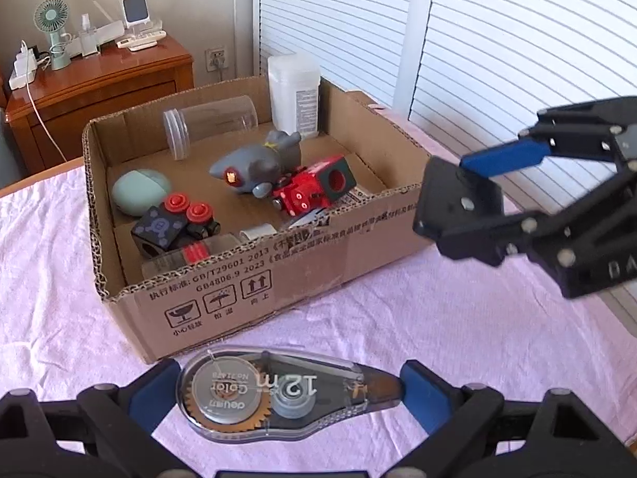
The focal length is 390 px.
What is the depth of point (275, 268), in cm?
23.6
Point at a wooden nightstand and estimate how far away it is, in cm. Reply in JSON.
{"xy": [98, 88], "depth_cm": 75.0}
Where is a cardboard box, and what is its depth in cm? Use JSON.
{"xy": [275, 266], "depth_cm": 23.5}
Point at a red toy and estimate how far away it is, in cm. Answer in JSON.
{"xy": [315, 185], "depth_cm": 28.3}
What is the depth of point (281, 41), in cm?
107.6
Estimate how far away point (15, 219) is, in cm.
34.1
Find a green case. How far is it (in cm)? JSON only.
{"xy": [139, 188], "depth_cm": 30.9}
